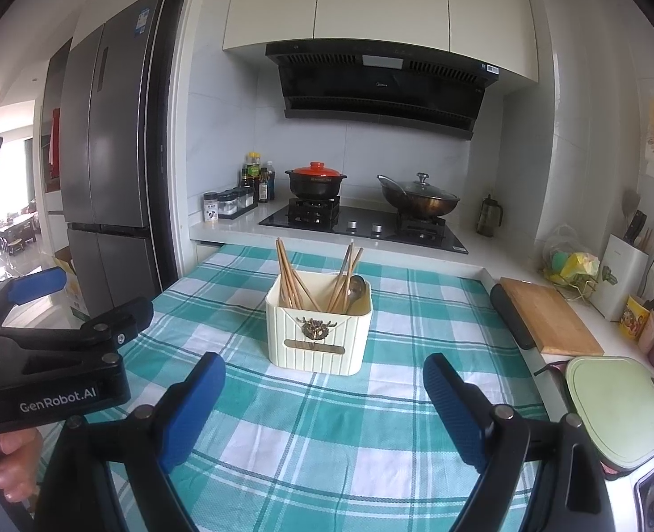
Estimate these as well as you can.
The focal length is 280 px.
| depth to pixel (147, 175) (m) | 0.797 |
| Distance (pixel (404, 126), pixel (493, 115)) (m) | 0.507 |
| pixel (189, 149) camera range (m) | 0.833 |
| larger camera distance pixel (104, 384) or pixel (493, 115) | pixel (493, 115) |
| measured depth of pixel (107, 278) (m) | 1.078 |
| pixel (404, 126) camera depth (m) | 1.103 |
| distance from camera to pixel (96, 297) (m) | 1.177 |
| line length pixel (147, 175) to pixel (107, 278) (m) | 0.680 |
